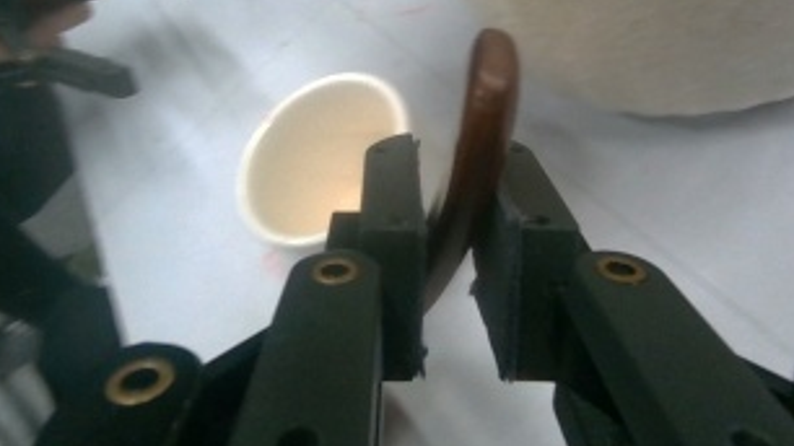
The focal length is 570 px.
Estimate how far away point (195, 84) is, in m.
0.36
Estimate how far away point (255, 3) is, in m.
0.37
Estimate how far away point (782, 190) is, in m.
0.18
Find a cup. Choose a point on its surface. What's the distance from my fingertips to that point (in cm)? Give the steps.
Where the fingertips would meet: pixel (438, 182), depth ≈ 11.2 cm
Cup: pixel (299, 177), depth ≈ 21.1 cm
Forward = object depth - fingertip depth = 21.1 - 11.2 = 9.9 cm
Right of the fingertips ≈ -4.4 cm
Down from the fingertips ≈ 0.4 cm
Distance = √(forward² + right² + down²) = √(9.9² + (-4.4)² + 0.4²) = 10.8 cm
